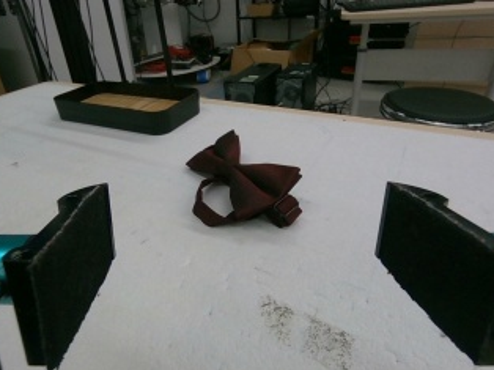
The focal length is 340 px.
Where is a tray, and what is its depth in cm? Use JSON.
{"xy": [140, 117], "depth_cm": 40.8}
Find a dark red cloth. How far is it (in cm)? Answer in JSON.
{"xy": [261, 183], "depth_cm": 25.6}
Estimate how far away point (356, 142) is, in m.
0.356
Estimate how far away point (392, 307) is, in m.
0.184
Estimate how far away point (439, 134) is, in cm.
35.6
